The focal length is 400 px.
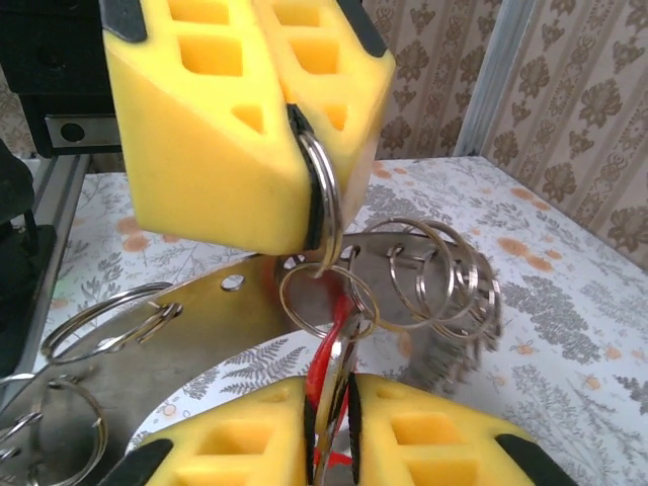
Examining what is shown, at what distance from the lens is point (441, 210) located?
59.9cm

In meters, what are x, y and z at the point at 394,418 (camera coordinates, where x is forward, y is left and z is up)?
(0.070, -0.012, -0.031)

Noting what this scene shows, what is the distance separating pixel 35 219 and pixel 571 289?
0.655 metres

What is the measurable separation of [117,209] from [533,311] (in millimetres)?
517

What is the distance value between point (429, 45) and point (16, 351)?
73.6cm

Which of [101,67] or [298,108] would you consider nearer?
[298,108]

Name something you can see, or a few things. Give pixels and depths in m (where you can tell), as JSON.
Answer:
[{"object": "red tag", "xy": [325, 349]}, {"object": "keyring", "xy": [330, 198]}, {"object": "flat curved metal strip", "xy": [203, 304], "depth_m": 0.110}]

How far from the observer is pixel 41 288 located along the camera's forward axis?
381 millimetres

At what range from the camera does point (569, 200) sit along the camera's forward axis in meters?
0.668

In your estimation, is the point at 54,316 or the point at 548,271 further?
the point at 548,271

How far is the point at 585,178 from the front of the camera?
63.7cm

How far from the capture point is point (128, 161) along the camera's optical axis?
0.216ft

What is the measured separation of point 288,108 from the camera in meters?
0.061

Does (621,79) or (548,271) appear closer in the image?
(548,271)

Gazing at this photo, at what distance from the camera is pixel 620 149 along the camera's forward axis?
1.909ft

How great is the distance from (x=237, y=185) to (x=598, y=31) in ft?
2.471

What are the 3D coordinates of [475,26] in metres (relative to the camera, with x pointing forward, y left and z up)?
(0.715, -0.271, 0.394)

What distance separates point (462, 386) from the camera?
0.349 m
